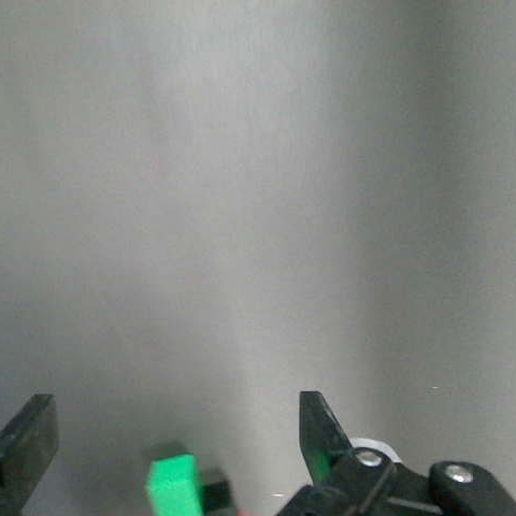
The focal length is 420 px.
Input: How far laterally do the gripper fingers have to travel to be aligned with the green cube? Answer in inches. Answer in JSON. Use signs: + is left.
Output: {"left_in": 0.6}
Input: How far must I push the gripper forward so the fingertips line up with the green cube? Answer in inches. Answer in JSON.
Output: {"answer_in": 6.2}
